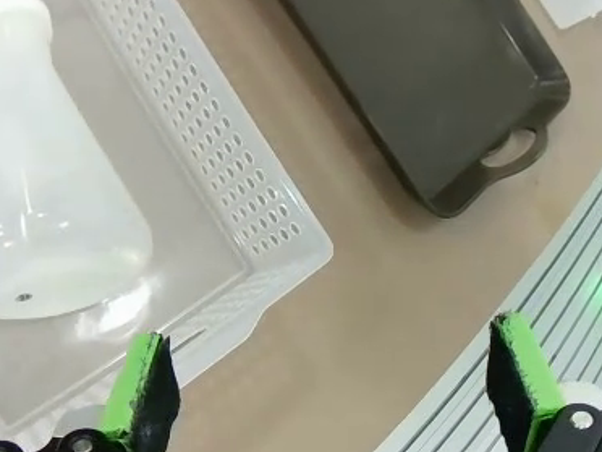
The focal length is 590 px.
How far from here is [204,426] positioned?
13.34 inches

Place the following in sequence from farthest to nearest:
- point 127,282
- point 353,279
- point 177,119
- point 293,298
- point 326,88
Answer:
point 326,88 → point 353,279 → point 293,298 → point 177,119 → point 127,282

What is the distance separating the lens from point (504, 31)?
57.7 centimetres

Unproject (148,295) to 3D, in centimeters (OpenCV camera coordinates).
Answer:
(-9.1, 4.2, 34.2)

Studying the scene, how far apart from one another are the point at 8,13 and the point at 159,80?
103 mm

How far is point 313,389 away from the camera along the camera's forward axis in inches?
14.92

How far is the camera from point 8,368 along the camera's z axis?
292 mm

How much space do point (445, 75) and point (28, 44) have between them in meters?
0.36

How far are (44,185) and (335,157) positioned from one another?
0.790 feet

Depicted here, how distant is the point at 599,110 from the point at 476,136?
252 millimetres

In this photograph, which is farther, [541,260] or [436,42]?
[541,260]

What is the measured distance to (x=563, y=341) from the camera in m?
0.71

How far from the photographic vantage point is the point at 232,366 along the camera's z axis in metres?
0.36

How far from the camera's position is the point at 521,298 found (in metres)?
0.69

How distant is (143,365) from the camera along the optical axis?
0.12 metres

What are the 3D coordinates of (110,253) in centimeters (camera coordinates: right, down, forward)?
(-8.4, 1.3, 25.0)

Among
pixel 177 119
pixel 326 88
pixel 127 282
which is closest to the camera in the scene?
pixel 127 282

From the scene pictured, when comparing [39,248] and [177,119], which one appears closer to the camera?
[39,248]

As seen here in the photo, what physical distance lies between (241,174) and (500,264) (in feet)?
0.88

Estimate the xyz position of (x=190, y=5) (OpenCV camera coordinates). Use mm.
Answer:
(-82, -160, 403)

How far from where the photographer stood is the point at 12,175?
0.772 ft

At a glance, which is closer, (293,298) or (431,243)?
(293,298)

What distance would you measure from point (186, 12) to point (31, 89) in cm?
16.9
